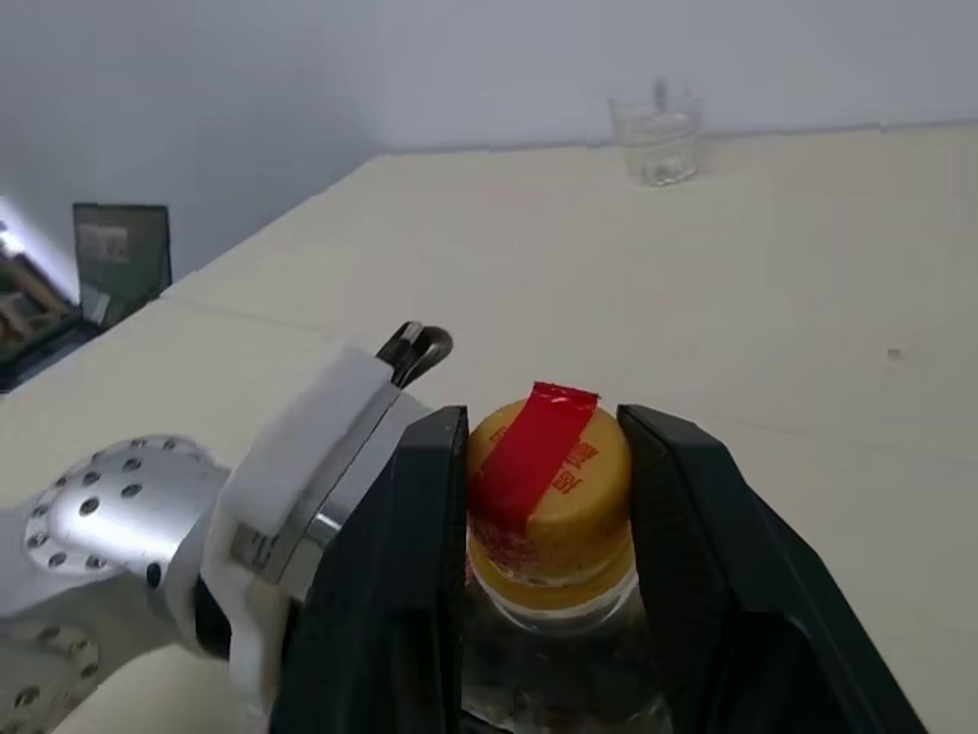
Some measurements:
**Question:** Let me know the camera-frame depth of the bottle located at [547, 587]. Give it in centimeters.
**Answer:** 9.4

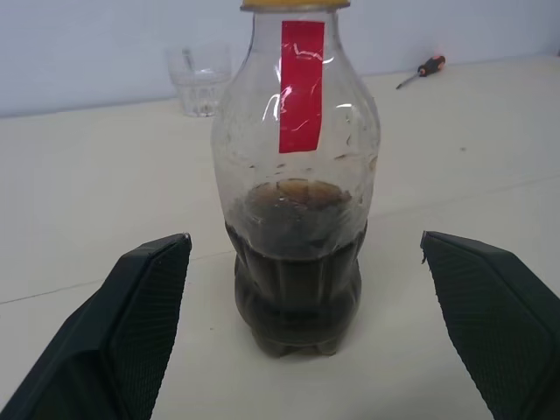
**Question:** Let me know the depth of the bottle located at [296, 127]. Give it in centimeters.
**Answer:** 10.2

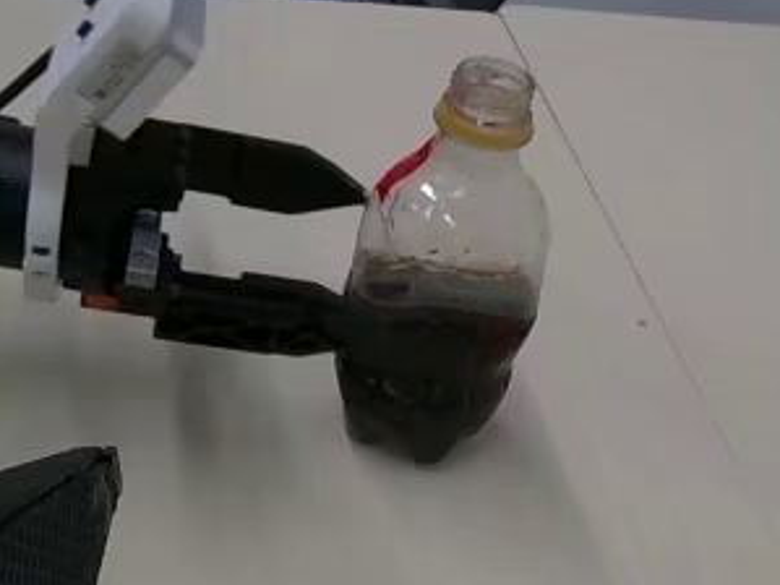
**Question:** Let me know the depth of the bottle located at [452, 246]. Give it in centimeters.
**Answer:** 33.9

